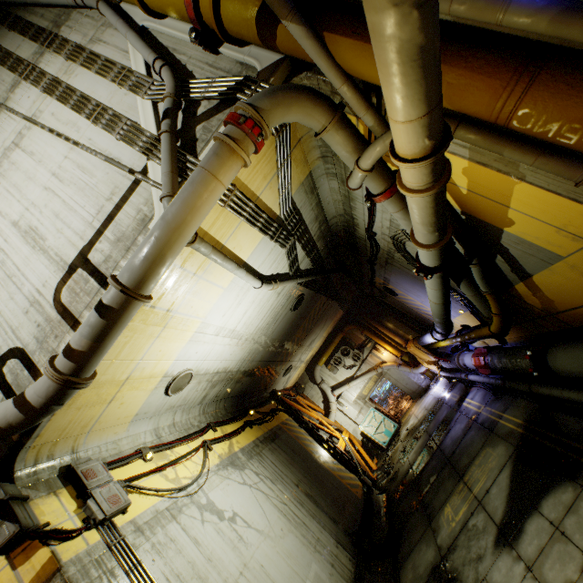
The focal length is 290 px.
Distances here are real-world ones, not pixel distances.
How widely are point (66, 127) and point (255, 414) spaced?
37.4 ft

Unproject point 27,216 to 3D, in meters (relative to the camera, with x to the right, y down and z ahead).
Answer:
(-5.28, -1.50, 5.83)

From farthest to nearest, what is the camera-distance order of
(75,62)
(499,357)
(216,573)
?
(499,357) → (75,62) → (216,573)

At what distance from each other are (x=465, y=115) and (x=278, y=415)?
13.7 m

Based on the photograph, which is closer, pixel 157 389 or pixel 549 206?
pixel 549 206

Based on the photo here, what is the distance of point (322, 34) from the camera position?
3.82 m

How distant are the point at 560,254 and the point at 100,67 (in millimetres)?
9465

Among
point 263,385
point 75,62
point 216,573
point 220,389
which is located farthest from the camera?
point 263,385

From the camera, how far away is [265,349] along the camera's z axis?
1176 centimetres

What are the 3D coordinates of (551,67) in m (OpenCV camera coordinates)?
(2.50, -2.15, 2.80)

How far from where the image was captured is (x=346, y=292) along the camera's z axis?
18.3 meters

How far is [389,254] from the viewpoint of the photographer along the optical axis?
10000 millimetres

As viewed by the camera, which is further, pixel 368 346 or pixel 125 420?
pixel 368 346

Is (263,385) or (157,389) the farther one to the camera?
(263,385)

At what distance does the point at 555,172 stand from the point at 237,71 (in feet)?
16.7

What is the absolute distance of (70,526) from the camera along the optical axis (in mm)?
4578

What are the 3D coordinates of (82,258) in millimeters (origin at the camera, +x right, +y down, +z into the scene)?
(-3706, -589, 5168)

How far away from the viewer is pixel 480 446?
8.04m

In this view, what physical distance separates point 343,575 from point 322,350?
14.5 meters

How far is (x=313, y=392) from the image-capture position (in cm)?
2106

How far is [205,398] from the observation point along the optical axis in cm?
962

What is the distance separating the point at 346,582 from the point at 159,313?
7998 millimetres

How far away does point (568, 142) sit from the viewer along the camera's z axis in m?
3.03
